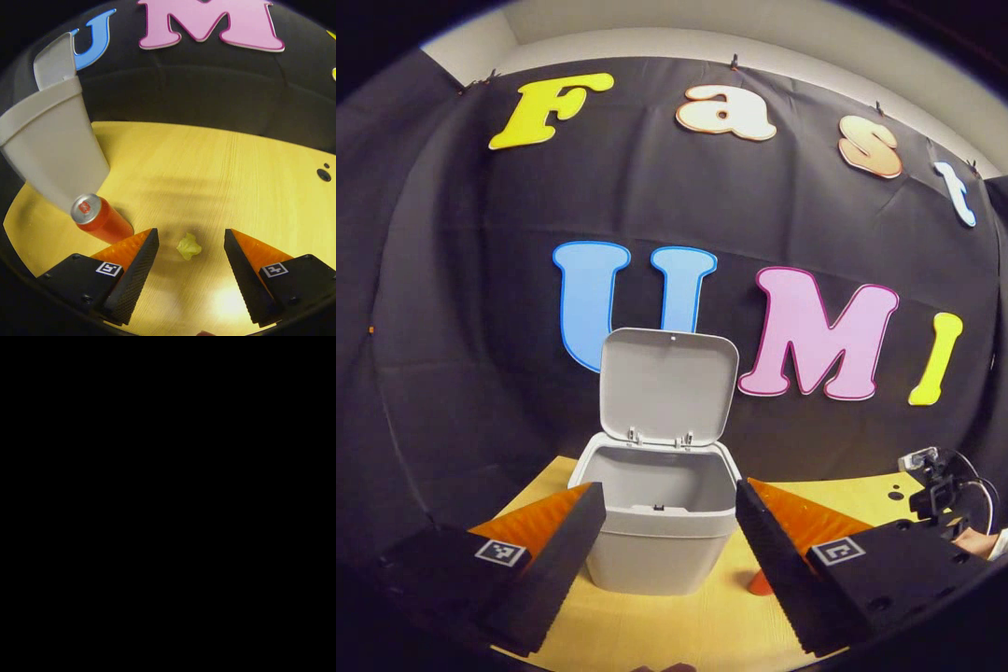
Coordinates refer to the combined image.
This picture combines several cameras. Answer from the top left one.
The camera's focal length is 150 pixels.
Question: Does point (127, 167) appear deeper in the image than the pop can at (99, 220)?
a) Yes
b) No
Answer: a

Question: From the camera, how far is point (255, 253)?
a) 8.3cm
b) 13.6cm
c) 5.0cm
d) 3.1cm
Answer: a

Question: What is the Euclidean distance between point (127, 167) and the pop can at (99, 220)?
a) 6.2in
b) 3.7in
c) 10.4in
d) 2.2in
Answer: c

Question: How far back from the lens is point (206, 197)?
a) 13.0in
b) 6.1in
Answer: a

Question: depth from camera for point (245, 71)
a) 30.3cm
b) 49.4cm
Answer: a

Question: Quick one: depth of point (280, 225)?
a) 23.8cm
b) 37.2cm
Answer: a

